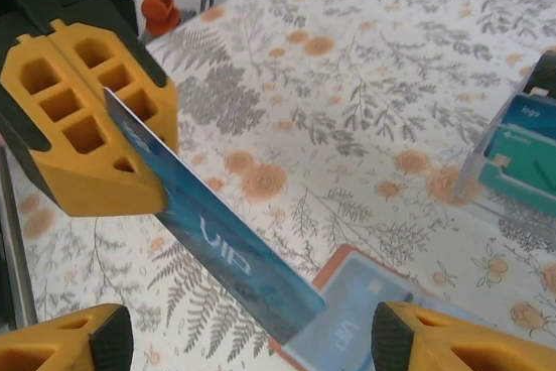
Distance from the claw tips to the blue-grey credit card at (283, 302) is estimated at 2.2cm.
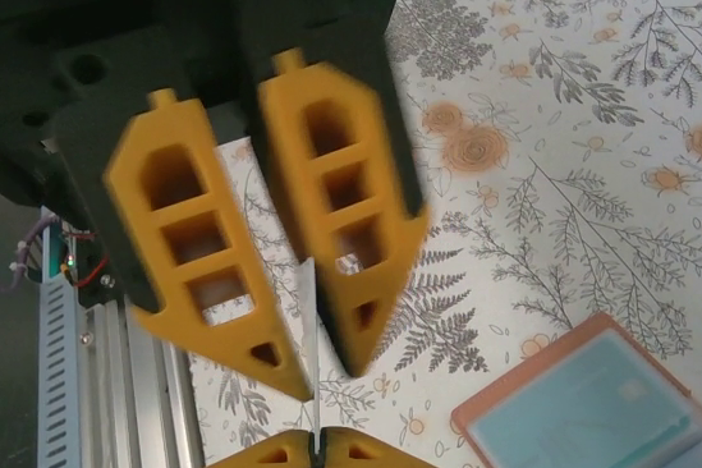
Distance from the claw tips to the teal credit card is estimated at 22.0cm.
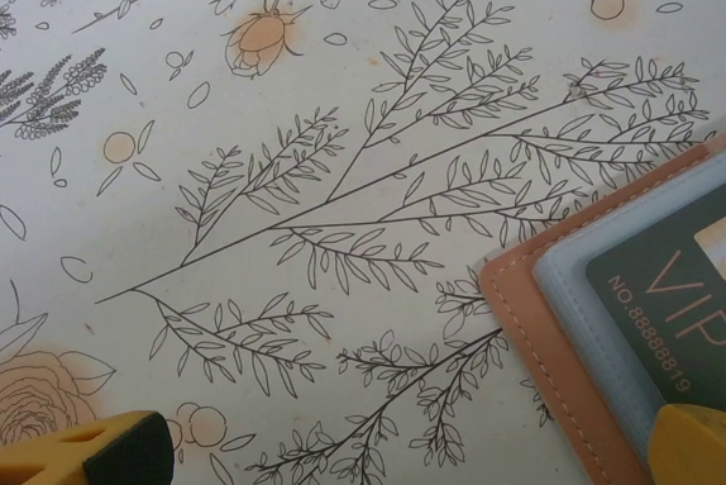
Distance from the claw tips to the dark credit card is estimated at 6.4cm.
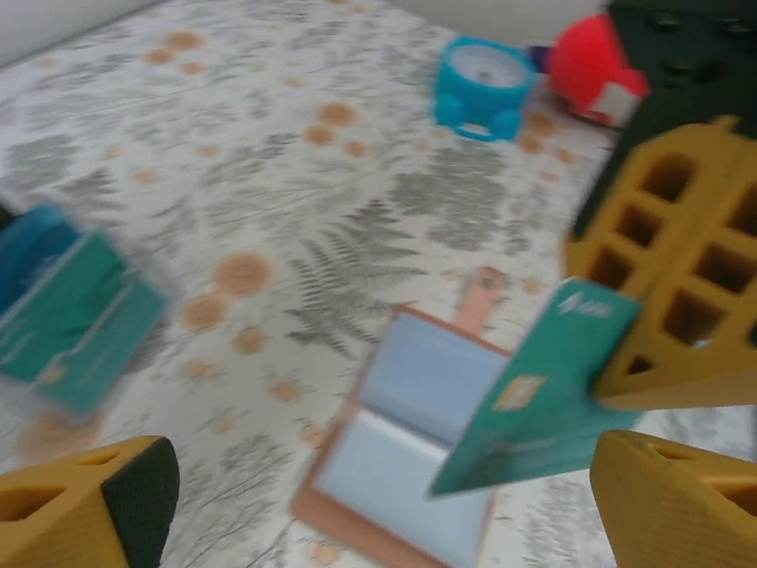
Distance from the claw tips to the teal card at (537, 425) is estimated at 4.0cm.
